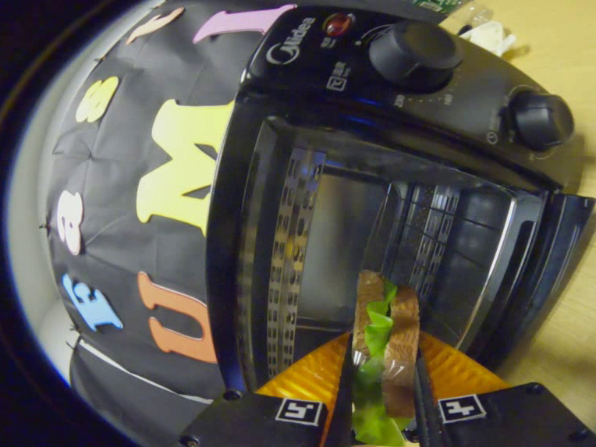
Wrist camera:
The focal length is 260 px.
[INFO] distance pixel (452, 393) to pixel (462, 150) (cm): 10
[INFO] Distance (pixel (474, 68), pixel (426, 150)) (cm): 5
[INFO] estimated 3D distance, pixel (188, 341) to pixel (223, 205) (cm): 72
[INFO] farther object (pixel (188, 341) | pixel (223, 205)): pixel (188, 341)
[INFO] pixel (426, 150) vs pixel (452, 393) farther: pixel (426, 150)
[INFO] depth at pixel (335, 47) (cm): 7
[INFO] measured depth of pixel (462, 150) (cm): 8
